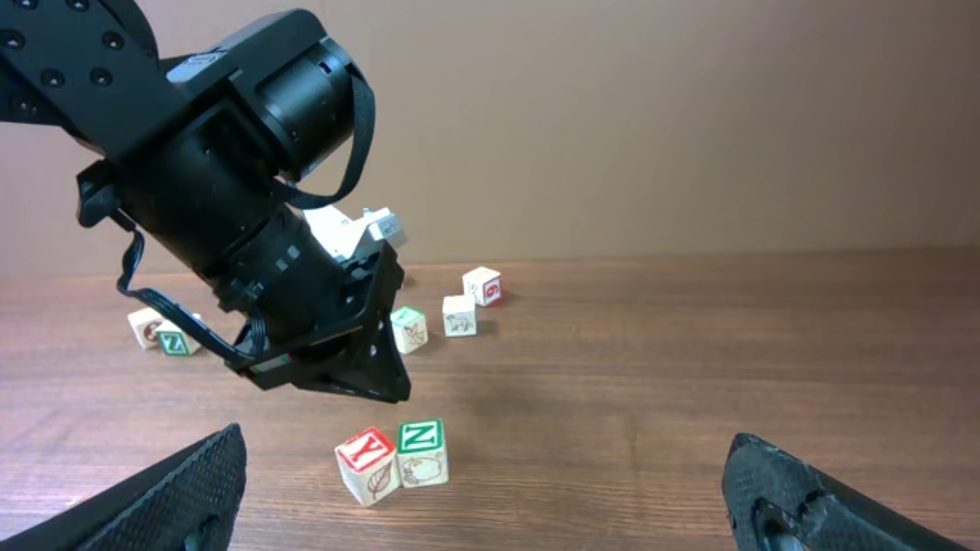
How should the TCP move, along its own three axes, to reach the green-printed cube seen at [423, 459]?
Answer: left by 41 millimeters, down by 170 millimeters and forward by 169 millimeters
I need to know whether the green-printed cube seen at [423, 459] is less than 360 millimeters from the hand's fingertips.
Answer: yes
